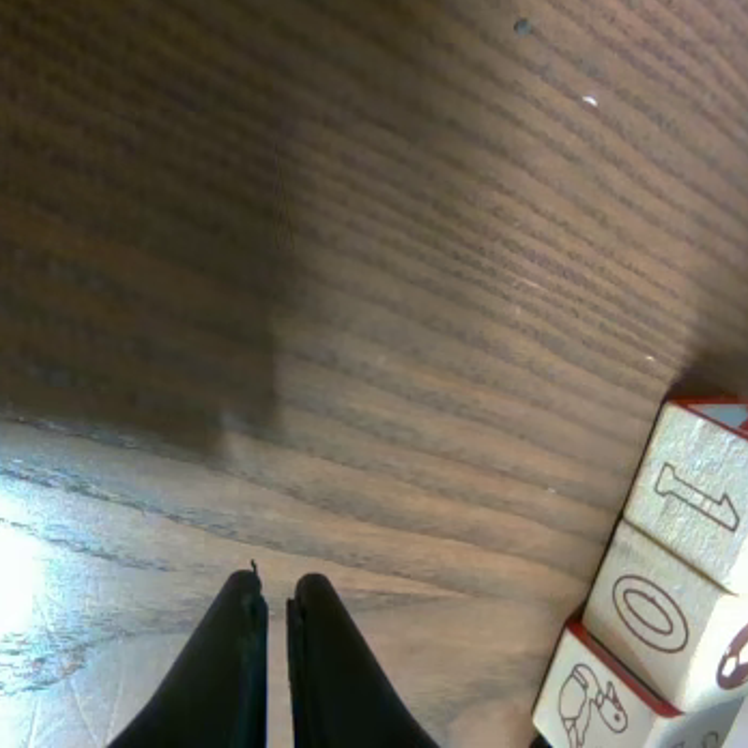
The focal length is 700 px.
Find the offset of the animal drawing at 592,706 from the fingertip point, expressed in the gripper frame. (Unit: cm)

7.6 right; 7.4 down; 4.1 forward

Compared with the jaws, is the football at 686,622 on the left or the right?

right

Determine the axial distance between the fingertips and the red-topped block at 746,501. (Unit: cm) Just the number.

3.8

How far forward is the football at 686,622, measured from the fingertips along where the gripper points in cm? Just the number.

3.7

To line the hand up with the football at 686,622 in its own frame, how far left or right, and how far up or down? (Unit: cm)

8.7 right; 4.1 down

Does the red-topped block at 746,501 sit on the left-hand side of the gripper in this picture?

no

